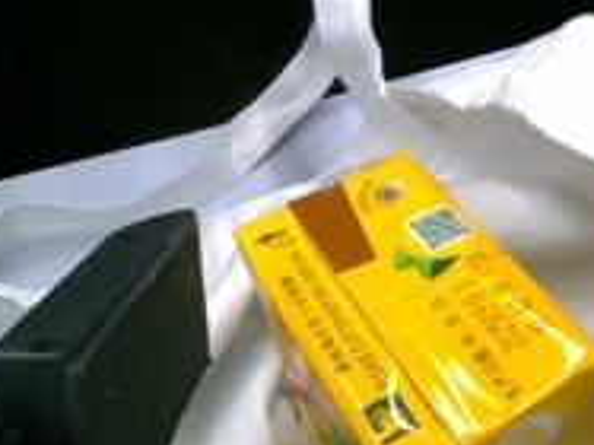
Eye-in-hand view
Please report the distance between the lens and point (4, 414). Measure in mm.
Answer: Approx. 68 millimetres.
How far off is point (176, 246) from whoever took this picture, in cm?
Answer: Approx. 9.0 centimetres.
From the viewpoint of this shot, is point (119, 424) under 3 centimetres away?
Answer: No.
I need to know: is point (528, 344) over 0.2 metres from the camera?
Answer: No.
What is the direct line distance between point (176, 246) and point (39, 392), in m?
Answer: Approx. 0.027 metres.
